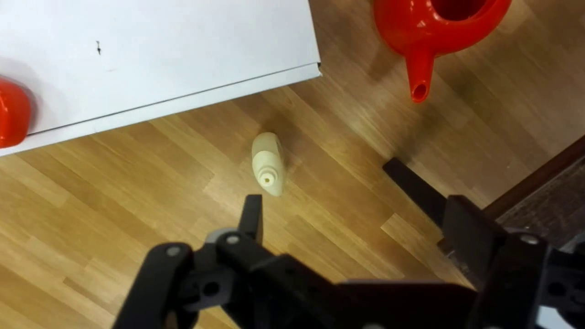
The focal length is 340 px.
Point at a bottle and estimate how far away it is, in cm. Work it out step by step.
Position in the image: (269, 165)
Endpoints: (252, 168), (283, 162)
Apparent span = sqrt((283 - 252)^2 + (168 - 162)^2) = 32 px
Real span ≈ 3.0 cm
Distance from the camera = focal length * real span / apparent span = 340 * 3.0 / 32 = 31.9 cm
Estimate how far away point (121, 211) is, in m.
0.409
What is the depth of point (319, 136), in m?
0.383
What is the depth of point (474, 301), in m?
0.079
